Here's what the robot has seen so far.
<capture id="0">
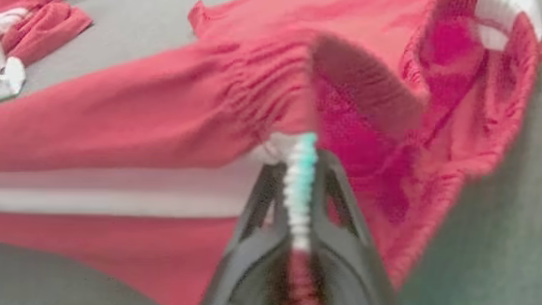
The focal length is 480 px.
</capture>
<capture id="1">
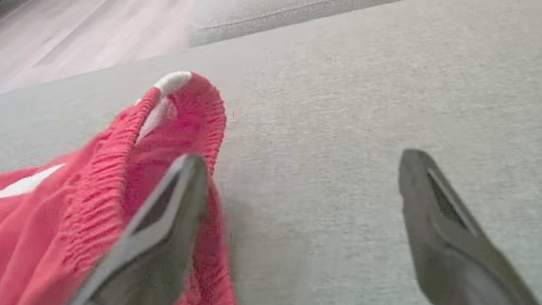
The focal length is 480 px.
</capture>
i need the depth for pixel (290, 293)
about 18.3cm

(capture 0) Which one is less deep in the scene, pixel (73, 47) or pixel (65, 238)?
pixel (65, 238)

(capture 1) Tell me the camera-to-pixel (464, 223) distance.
about 8.4cm

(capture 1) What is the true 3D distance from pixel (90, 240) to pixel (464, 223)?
about 10.7cm

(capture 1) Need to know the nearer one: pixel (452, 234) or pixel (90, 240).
pixel (452, 234)

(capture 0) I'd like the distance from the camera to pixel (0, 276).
about 24.8cm

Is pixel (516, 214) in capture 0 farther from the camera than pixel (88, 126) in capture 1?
nope

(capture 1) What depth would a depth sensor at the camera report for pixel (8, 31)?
about 237.4cm

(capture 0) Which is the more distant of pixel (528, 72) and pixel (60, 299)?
pixel (60, 299)

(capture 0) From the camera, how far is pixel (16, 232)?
about 20.6cm

